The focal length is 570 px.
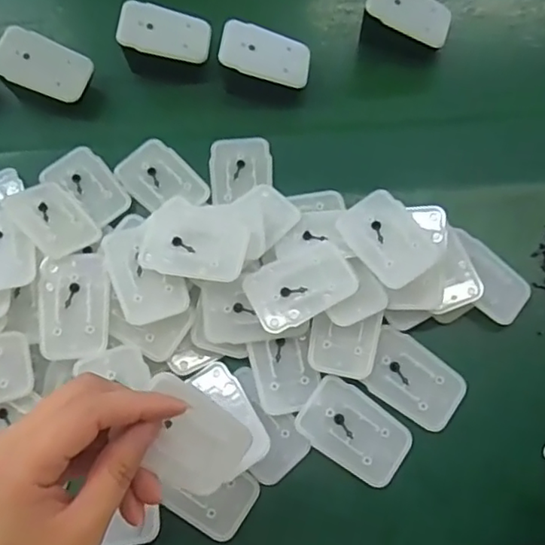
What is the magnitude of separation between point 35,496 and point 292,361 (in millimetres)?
189

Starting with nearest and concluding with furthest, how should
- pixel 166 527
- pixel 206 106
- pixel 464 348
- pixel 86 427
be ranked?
pixel 86 427 → pixel 166 527 → pixel 464 348 → pixel 206 106

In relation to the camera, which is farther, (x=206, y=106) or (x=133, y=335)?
(x=206, y=106)

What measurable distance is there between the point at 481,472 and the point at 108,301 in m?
0.264

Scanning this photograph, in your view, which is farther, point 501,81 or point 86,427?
point 501,81

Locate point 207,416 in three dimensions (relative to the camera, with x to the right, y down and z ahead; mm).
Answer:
(-33, 72, 287)

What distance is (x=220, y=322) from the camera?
37.8 cm

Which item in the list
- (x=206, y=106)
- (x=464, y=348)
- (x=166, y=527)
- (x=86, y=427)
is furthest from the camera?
(x=206, y=106)

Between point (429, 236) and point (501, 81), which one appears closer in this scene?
point (429, 236)

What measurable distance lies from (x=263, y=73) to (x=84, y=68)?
0.138 m

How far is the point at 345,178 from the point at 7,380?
0.888 ft

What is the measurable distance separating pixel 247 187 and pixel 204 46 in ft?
0.410

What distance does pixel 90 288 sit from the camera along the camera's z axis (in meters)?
0.379

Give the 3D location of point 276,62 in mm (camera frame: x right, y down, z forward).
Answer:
(3, -158, 430)

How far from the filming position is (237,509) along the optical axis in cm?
35.6

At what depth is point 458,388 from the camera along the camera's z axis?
14.84 inches

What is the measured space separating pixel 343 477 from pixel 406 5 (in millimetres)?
348

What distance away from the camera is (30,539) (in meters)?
0.228

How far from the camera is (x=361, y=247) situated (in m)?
0.384

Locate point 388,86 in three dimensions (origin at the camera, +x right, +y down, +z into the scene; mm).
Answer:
(93, -150, 461)

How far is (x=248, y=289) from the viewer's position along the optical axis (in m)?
0.376

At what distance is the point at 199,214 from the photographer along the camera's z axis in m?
0.385

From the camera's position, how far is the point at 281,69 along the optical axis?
1.409ft
